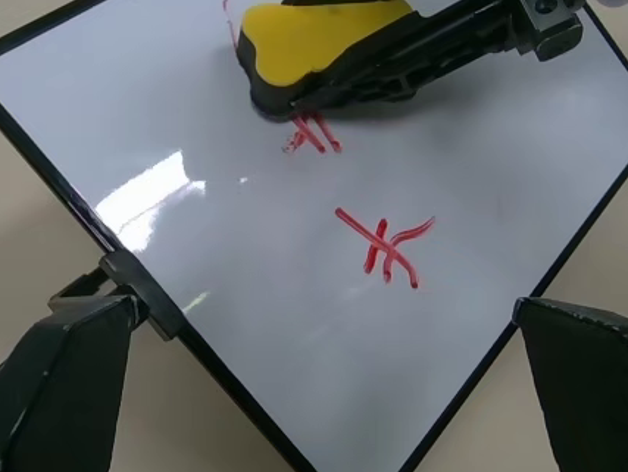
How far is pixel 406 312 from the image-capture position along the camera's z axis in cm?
21.7

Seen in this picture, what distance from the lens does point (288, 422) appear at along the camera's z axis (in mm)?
189

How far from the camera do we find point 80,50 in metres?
0.189

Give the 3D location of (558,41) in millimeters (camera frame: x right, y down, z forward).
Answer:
(72, -58, 180)

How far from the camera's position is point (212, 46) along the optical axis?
0.694 feet

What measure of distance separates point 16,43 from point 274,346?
0.126m

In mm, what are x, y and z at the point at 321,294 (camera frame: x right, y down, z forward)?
(2, 20, 203)

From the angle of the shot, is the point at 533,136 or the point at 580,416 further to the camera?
the point at 533,136

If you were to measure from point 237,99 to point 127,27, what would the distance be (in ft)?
0.145

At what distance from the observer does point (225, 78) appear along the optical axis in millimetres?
210

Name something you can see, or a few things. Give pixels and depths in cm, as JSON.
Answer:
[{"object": "red crossed drawing", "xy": [389, 246], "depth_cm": 22.0}, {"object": "yellow eraser", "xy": [316, 38], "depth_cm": 19.2}]

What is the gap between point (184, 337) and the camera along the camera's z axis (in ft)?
0.577

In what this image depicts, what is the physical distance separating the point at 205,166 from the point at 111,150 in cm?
3.1

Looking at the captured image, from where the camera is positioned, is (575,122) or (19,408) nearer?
(19,408)

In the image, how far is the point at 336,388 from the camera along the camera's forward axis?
0.650ft

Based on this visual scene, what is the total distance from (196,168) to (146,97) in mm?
29

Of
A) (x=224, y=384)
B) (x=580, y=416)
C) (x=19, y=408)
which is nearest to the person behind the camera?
(x=19, y=408)

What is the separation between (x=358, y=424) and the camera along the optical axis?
0.199m
